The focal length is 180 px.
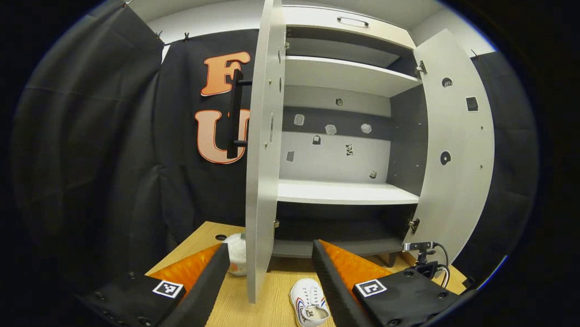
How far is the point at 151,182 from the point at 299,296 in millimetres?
935

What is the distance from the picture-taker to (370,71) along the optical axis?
0.471m

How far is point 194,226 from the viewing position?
969 mm

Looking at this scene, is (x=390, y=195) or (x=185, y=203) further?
(x=185, y=203)

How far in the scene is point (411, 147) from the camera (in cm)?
54.9

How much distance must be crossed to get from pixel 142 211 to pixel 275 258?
0.749 meters

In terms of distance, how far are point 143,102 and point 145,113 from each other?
0.257 ft

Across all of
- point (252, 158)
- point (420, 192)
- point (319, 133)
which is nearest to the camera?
point (252, 158)

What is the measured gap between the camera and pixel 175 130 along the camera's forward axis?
858 mm

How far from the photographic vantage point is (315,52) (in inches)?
24.26

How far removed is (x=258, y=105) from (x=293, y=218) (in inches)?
25.65

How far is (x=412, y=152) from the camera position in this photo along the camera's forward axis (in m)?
0.541

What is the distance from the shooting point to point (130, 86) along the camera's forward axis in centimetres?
52.4

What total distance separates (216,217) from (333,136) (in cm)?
84.8

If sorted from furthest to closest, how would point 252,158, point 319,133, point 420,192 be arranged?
point 319,133
point 420,192
point 252,158

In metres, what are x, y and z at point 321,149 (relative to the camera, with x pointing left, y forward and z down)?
(-0.138, 0.765, -0.071)

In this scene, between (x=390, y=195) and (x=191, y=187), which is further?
(x=191, y=187)

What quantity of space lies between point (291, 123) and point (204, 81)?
1.947ft

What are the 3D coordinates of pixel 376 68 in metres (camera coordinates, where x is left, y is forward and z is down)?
(-0.294, 0.452, -0.346)

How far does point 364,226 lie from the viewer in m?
0.668

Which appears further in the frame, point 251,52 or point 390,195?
point 251,52

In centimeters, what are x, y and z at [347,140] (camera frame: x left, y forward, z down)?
(-25.9, 76.1, -11.7)

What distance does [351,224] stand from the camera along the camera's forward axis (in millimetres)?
691
